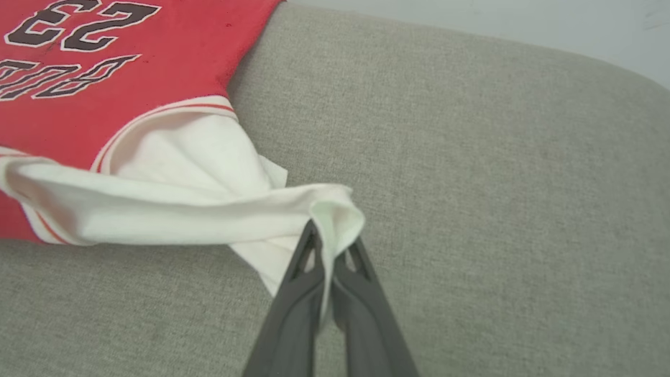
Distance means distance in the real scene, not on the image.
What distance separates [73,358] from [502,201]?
9.04 inches

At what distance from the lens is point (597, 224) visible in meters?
0.20

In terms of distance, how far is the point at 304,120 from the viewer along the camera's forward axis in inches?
8.93

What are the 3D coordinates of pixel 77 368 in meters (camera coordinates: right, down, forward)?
(-0.110, 0.077, 0.140)

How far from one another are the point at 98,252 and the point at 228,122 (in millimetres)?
92

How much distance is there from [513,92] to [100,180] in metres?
0.27

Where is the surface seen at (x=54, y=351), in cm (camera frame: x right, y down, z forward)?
(-12.2, 7.1, 14.3)

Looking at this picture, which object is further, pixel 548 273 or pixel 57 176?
pixel 548 273

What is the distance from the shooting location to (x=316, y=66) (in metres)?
0.26

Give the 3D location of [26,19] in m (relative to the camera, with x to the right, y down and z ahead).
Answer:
(-0.246, -0.135, 0.272)

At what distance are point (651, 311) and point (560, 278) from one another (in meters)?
0.05

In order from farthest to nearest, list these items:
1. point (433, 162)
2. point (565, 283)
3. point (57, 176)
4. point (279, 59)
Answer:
1. point (279, 59)
2. point (433, 162)
3. point (565, 283)
4. point (57, 176)

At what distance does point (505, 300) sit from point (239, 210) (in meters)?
0.14

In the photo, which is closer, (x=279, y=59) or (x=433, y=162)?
(x=433, y=162)

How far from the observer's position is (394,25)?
0.32 metres

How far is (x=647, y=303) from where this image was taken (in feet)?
0.59

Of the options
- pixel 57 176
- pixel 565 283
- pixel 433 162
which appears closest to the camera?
pixel 57 176

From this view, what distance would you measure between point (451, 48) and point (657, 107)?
17.3 centimetres

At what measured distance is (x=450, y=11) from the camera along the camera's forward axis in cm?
44.1

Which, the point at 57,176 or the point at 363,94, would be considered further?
the point at 363,94

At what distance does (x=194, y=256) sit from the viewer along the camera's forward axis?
17.0 centimetres

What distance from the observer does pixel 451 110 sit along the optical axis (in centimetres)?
24.5

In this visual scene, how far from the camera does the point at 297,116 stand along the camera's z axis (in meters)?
0.23
